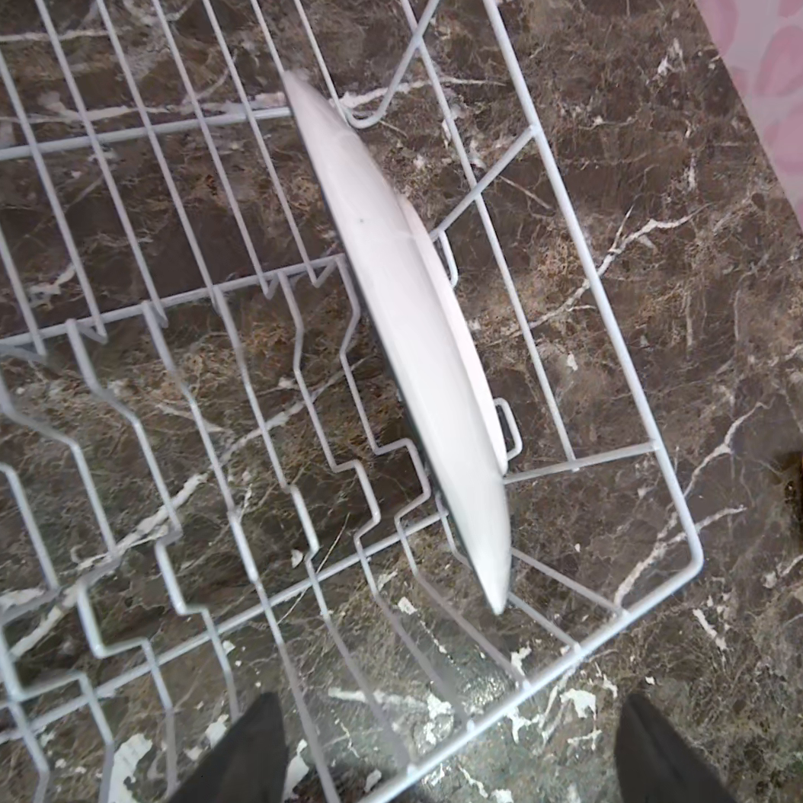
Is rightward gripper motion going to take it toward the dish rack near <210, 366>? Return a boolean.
False
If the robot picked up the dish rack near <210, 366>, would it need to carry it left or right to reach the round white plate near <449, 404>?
Right
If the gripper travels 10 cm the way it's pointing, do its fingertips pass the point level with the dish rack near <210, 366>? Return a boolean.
False
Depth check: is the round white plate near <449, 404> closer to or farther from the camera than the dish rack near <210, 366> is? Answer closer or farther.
Closer
